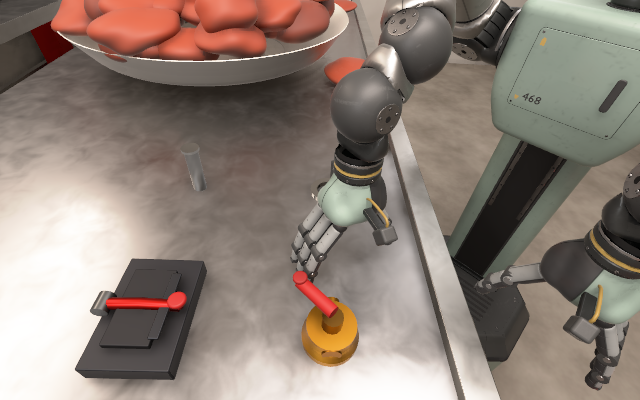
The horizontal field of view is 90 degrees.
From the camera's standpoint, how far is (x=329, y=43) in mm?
965

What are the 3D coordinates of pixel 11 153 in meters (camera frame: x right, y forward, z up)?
(-0.677, 0.705, 0.102)

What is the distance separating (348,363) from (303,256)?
15.3 centimetres

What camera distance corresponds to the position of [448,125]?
2.579 meters

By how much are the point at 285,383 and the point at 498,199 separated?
2.977 ft

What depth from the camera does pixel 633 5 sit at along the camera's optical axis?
0.540 metres

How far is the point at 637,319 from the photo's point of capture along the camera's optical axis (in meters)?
1.431

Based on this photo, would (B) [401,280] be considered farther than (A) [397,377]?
Yes

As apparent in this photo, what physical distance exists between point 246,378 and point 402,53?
418mm

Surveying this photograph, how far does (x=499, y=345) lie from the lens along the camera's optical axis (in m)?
1.088

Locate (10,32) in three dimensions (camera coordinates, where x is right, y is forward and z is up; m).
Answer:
(-1.277, 1.326, 0.691)

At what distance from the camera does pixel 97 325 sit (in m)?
0.416

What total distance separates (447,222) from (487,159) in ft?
2.546

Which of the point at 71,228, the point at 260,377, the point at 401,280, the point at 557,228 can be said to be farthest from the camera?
the point at 557,228

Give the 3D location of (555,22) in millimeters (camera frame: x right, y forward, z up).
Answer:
(425, 580, 320)

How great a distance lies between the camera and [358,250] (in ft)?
1.846

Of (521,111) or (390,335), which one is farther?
(521,111)

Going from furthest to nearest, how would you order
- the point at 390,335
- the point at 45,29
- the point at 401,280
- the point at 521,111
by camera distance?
1. the point at 45,29
2. the point at 521,111
3. the point at 401,280
4. the point at 390,335

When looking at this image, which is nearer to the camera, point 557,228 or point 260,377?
point 260,377

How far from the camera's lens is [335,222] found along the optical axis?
0.400 m

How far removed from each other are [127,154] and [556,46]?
899mm

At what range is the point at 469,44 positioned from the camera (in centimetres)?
70.1

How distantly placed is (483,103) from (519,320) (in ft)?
7.550
